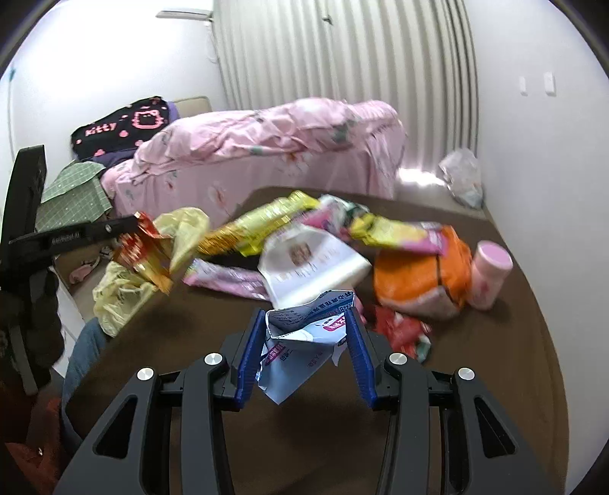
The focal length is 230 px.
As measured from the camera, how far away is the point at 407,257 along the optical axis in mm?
270

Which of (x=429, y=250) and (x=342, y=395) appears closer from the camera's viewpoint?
(x=342, y=395)

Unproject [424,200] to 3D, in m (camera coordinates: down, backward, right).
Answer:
(-0.418, -1.597, 0.907)

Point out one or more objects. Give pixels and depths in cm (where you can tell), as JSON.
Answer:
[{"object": "crumpled white-and-blue paper packet", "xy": [304, 331]}, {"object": "brown table", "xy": [507, 355]}, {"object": "orange bag", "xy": [418, 277], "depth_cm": 23.6}, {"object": "pink canister", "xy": [488, 273], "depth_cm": 20.5}]

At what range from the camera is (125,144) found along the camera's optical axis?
1.370 metres

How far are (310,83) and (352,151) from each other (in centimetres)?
205.7

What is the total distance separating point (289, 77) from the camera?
1.949m

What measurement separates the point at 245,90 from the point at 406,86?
177.5cm

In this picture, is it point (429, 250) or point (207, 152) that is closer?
point (429, 250)

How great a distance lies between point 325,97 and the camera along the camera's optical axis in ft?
6.430

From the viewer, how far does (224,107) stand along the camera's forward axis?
2.401 metres

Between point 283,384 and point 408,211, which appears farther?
point 408,211

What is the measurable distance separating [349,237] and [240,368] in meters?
0.240

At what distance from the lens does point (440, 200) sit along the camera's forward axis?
157.9cm

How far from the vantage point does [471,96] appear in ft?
4.308

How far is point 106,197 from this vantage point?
1.152 meters

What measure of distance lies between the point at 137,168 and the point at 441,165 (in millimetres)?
2033

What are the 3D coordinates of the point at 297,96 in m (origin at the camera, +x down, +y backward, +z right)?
(-1.667, -2.062, -0.086)
